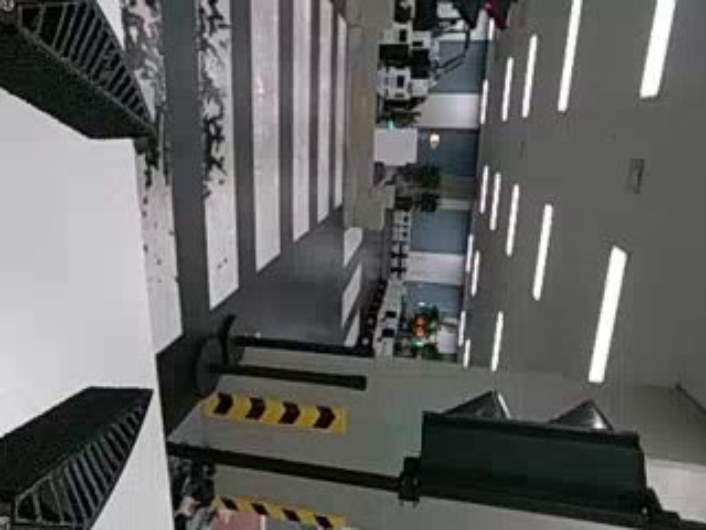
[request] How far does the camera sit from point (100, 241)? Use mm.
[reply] 552 millimetres
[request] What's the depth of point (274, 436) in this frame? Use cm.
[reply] 262.6 centimetres
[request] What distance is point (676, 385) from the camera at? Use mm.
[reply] 2997 millimetres
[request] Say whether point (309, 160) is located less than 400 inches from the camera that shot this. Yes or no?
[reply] yes
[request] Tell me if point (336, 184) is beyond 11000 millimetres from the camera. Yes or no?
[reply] no
